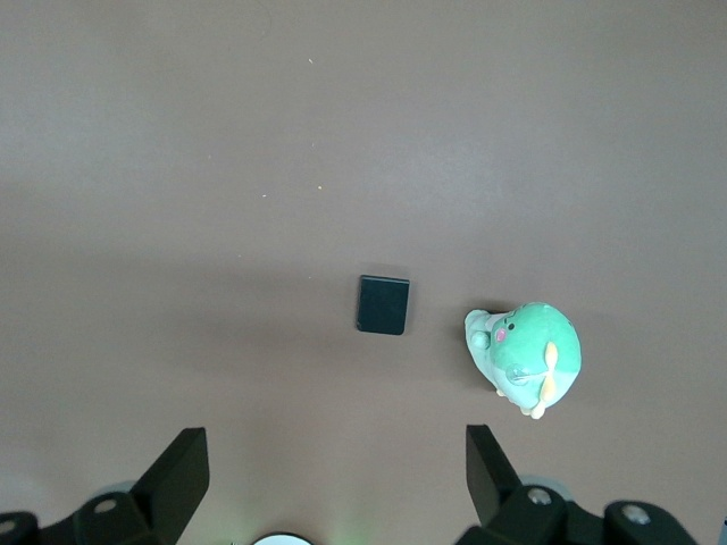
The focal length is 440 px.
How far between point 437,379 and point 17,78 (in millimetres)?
768

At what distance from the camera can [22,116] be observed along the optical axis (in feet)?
2.13

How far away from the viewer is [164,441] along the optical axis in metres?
0.71

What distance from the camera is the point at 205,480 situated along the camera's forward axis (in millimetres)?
149

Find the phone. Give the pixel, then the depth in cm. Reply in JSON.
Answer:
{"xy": [382, 305], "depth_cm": 65.2}

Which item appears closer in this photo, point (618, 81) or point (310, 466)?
point (618, 81)

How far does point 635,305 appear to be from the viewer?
64.6 cm

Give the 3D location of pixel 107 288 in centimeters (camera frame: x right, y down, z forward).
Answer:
(-40.1, 2.3, 67.6)

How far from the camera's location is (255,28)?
0.62 meters

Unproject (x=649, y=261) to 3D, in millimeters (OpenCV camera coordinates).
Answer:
(413, -18, 637)

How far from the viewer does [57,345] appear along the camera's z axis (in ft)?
2.27

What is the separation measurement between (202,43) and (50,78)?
234mm

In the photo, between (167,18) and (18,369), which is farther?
(18,369)

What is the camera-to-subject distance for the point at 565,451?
2.231 feet

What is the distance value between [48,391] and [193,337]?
0.863 ft

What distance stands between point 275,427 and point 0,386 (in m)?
0.45

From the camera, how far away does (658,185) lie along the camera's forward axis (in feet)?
2.04
